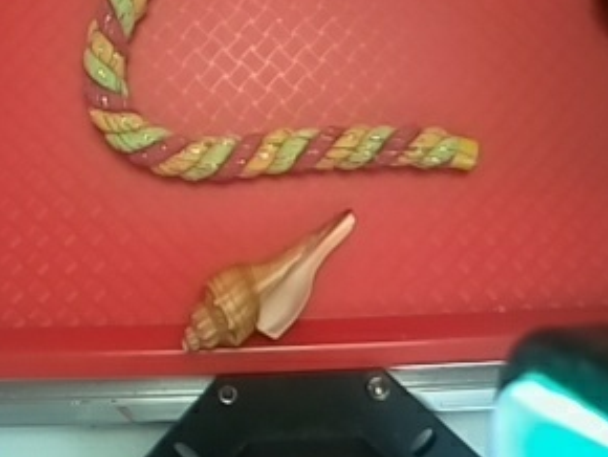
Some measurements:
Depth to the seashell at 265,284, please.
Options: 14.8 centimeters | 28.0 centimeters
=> 28.0 centimeters
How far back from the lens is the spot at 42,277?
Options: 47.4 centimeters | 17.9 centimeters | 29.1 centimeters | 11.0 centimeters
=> 29.1 centimeters
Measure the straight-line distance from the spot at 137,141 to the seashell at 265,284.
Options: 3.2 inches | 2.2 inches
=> 3.2 inches
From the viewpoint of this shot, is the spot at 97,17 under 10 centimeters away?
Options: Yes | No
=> No
